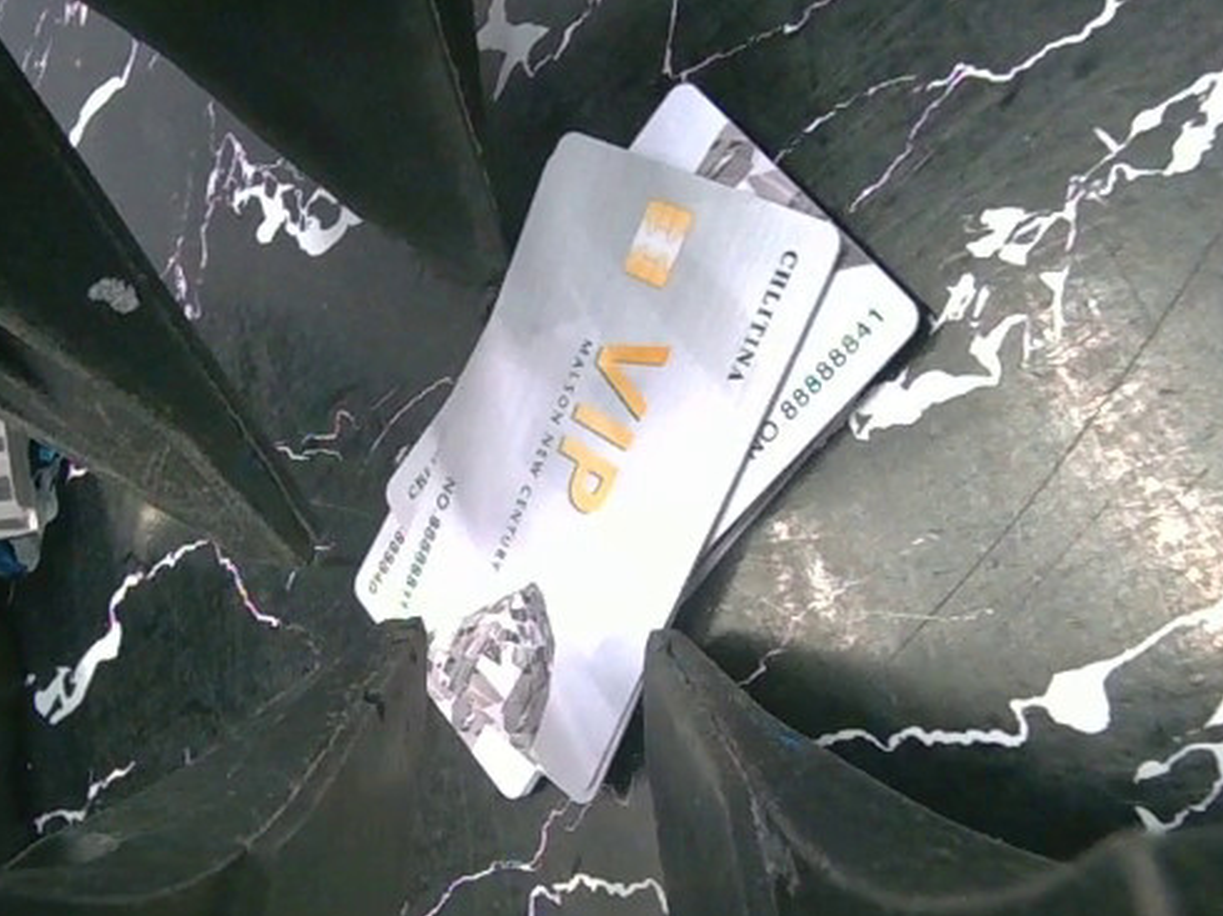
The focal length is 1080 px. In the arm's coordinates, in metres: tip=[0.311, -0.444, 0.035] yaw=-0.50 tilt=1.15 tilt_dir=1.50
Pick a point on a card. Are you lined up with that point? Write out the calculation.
Card: pixel (562, 497)
Where the gripper would land if it went straight down: (580, 649)
Offset right in the picture ≈ -0.003 m
Offset up in the picture ≈ 0.022 m
Picture right, in the arm's axes = (cos(yaw), sin(yaw)) = (cos(-0.50), sin(-0.50)) = (0.878, -0.479)
Picture up, in the arm's axes = (-sin(yaw), cos(yaw)) = (0.479, 0.878)
Move = offset right · picture right + offset up · picture up = -0.003 · (0.878, -0.479) + 0.022 · (0.479, 0.878) = (0.008, 0.021) m
Goal = tip + move = (0.311, -0.444) + (0.008, 0.021) = (0.319, -0.423) m
Distance to move = √(0.008² + 0.021²) = 0.022 m
Lined up (within 0.02 m)? 0.022 ≥ 0.02, so no
